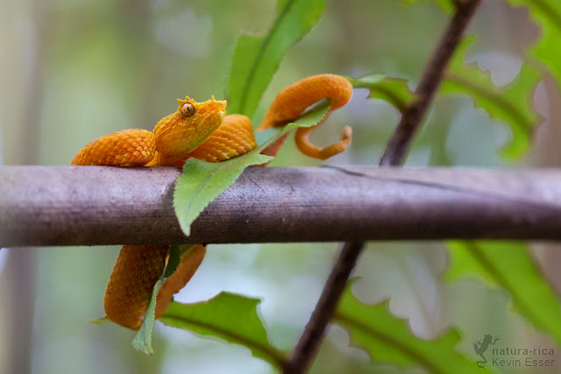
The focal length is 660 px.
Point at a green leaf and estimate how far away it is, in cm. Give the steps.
Position in the image: (224, 172)
Edge pixels: (173, 206), (328, 102)
Size in the image = sqrt((328 - 173)^2 + (206 - 102)^2) = 187 px
Physical size ≈ 7.5 cm
Distance from the camera = focal length * physical size / size in the image = 660 * 7.5 / 187 = 26.5 cm
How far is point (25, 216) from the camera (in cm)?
24.0
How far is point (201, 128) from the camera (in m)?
0.283
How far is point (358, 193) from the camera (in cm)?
30.4
